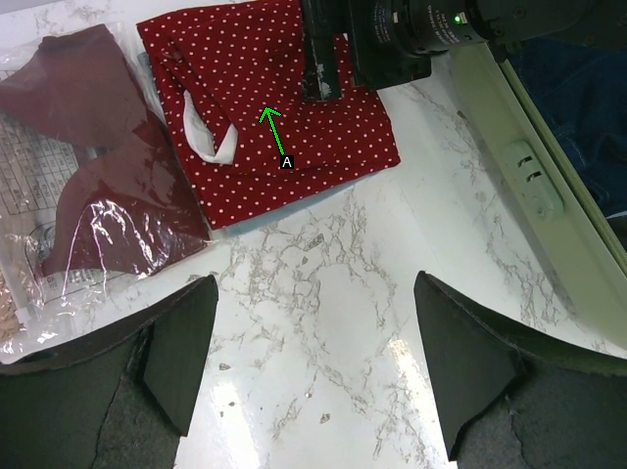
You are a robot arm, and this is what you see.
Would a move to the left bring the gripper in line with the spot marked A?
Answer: yes
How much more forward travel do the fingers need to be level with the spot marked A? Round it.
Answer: The spot marked A is 25 cm ahead.
